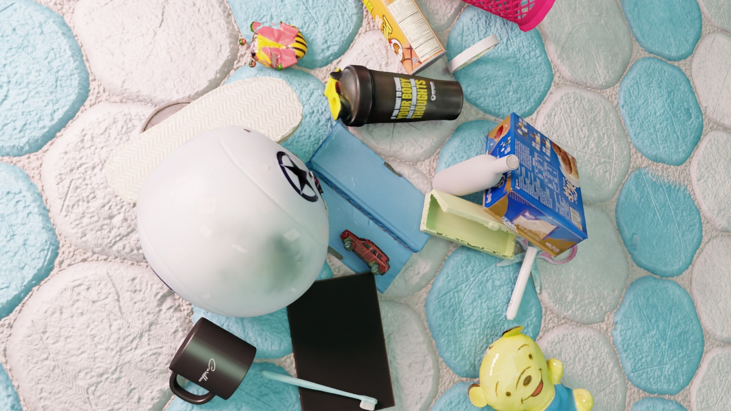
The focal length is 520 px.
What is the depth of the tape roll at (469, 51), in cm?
89.7
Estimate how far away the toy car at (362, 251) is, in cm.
79.7
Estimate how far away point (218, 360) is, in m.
0.675
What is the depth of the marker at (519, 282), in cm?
91.0
